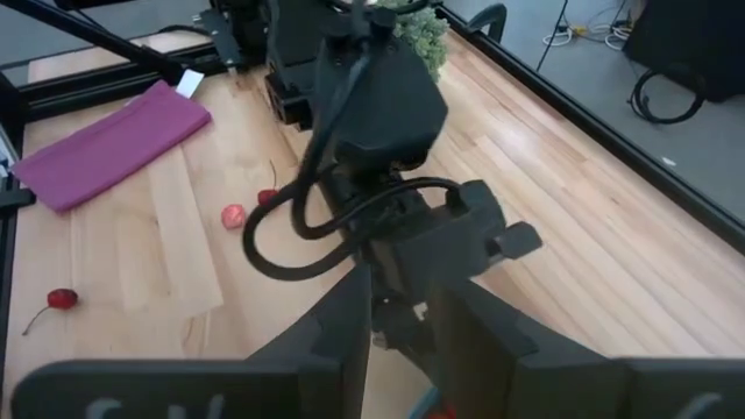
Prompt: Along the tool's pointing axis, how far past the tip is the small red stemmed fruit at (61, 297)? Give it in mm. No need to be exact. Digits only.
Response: 217

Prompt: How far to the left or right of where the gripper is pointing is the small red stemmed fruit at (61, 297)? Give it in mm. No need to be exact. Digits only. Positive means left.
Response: 313

